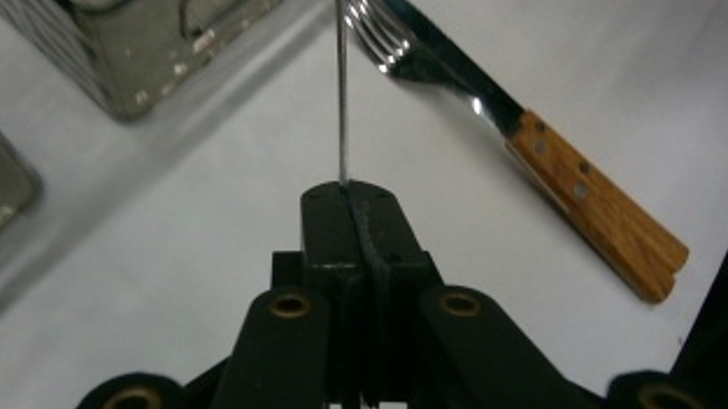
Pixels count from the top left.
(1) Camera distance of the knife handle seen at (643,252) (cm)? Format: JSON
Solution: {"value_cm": 22.1}
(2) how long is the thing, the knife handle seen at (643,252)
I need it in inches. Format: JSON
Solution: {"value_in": 3.8}
